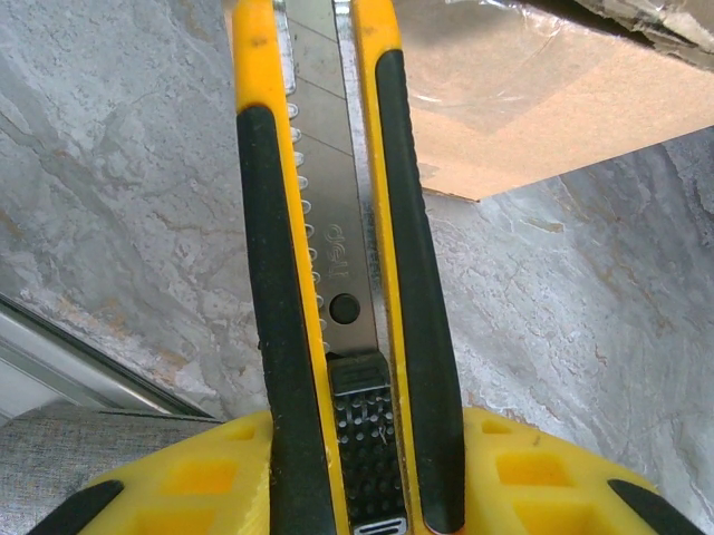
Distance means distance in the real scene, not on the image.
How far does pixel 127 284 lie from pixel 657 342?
0.321m

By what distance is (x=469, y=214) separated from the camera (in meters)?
0.257

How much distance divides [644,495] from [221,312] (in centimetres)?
20.7

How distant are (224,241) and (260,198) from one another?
17.0 cm

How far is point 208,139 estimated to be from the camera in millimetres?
231

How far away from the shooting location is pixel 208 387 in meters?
0.231

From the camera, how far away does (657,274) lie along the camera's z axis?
11.03 inches

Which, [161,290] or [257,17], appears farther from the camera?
[161,290]

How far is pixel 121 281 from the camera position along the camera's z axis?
8.79 inches

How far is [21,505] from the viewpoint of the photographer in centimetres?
18.9

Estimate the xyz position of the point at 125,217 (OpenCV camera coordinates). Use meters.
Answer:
(-0.120, -0.026, 0.224)

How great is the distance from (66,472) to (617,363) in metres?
0.307

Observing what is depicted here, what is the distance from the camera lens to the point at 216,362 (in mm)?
231

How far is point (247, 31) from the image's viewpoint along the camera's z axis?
0.071 meters

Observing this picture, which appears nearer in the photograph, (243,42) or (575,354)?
(243,42)

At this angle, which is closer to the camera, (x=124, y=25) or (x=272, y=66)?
(x=272, y=66)

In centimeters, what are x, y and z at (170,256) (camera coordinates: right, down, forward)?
(-9.9, -0.6, 22.8)

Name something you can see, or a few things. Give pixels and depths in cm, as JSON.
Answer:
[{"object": "knife", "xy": [334, 223], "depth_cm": 8.0}]
